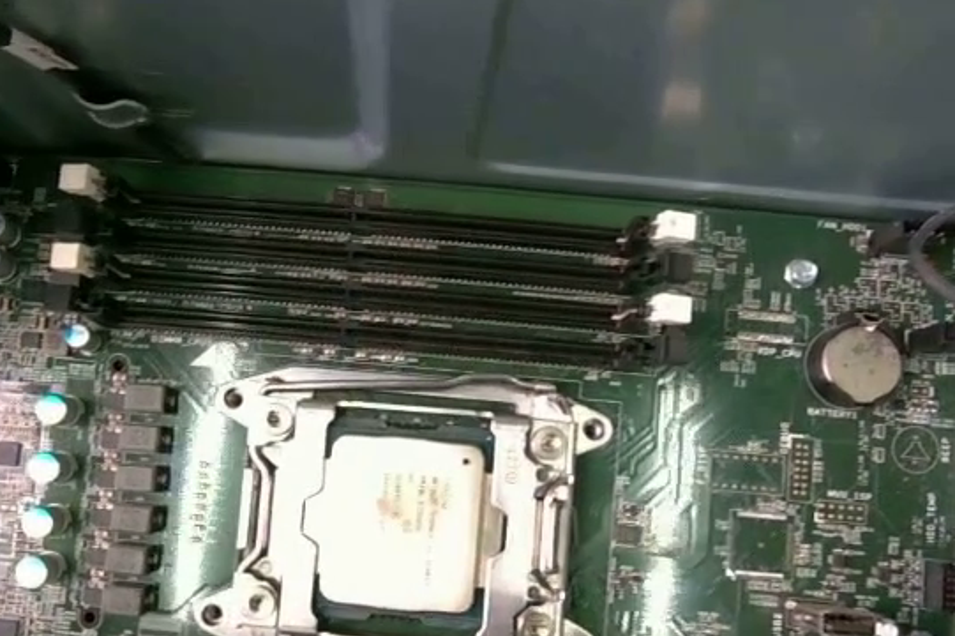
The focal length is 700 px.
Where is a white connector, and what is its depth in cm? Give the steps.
Pixel: (82, 179)
Endpoints: (61, 175), (105, 185)
Span in the image = √((105 - 61)² + (185 - 175)²) = 45 px
Actual span ≈ 1.0 cm
Distance = focal length × actual span / span in the image = 700 × 1.0 / 45 = 15.6 cm
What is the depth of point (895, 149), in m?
0.154
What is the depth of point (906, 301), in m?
0.183
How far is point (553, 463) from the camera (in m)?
0.176
